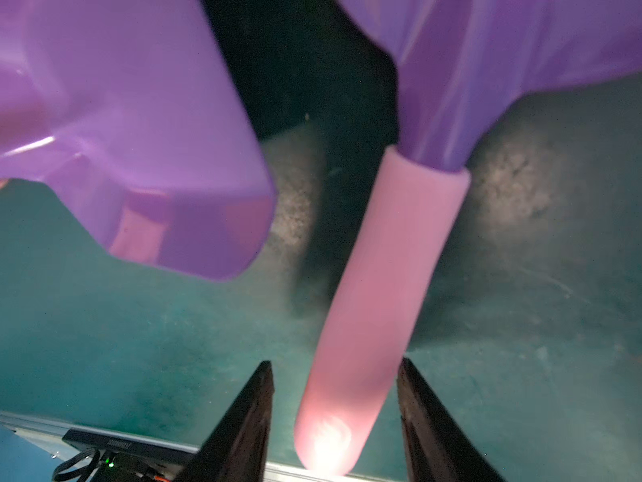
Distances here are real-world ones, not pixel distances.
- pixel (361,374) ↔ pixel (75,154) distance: 9 cm
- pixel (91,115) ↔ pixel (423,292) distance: 9 cm
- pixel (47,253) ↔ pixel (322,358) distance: 13 cm
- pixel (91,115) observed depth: 6 cm
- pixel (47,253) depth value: 12 cm
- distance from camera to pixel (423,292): 7 cm
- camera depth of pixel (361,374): 7 cm
